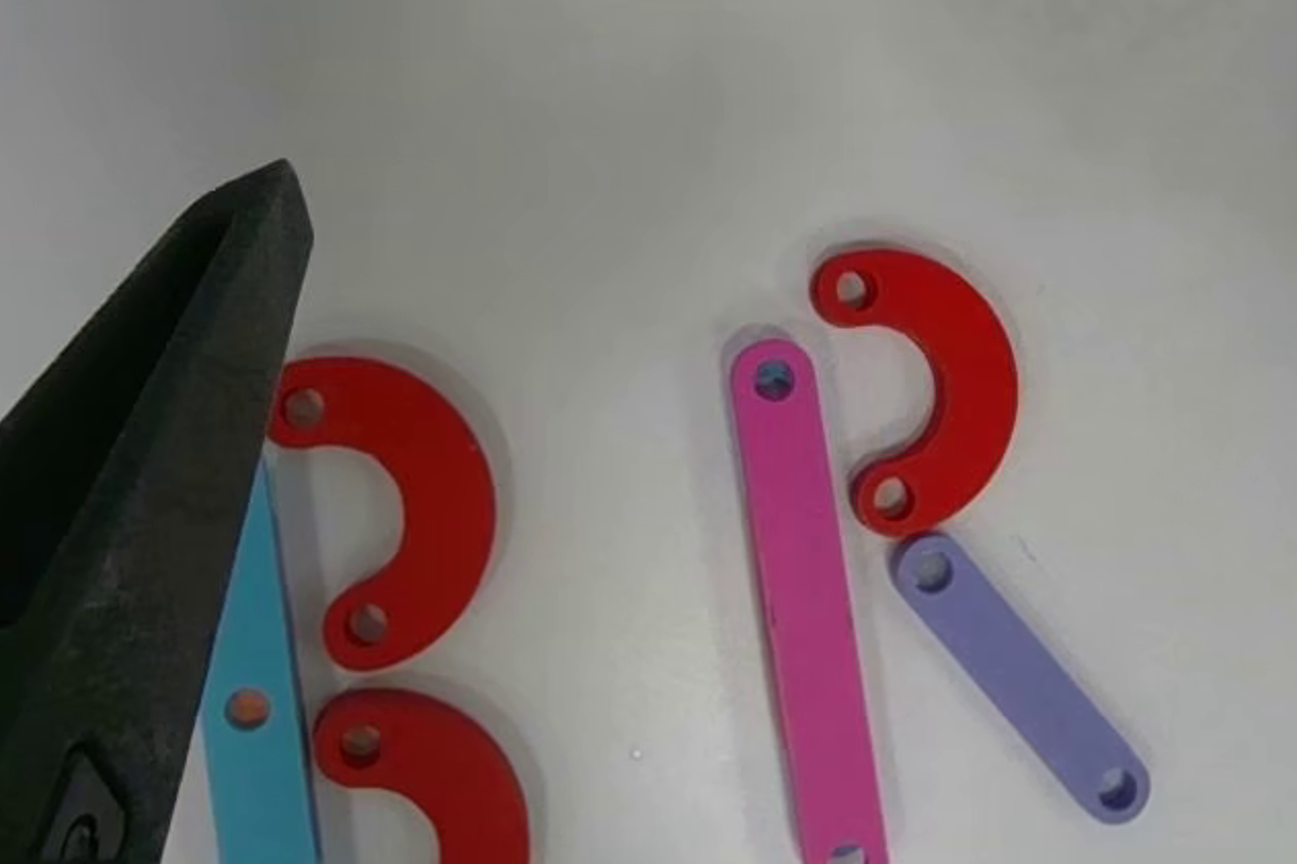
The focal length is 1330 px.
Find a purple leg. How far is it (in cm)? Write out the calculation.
Location: (1023, 676)
Edge pixels: (907, 542), (1135, 814)
Apparent span = √((1135 − 907)² + (814 − 542)²) = 355 px
Physical span ≈ 8.8 cm
Distance = focal length × physical span ÷ apparent span = 1330 × 8.8 ÷ 355 = 33.0 cm
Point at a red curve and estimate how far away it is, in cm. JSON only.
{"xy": [955, 386], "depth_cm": 31.7}
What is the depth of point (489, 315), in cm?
30.8
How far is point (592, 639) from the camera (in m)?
0.308
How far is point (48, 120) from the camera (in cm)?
29.8
